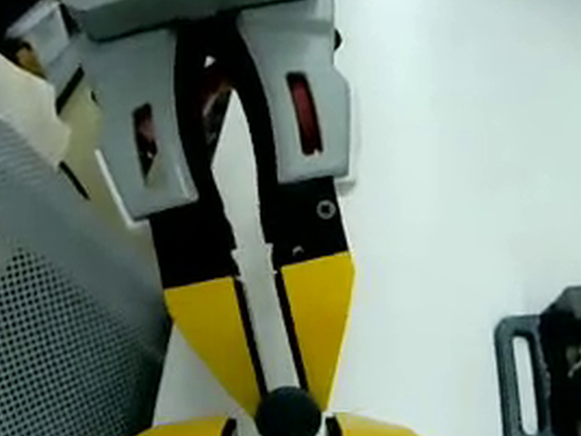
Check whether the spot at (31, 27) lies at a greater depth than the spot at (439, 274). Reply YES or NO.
YES
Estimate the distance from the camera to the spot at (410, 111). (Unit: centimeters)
Approximately 35.8 centimeters.
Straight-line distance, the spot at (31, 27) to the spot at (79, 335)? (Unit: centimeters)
roughly 172.2 centimeters
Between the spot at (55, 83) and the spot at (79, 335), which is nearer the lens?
I'd say the spot at (79, 335).
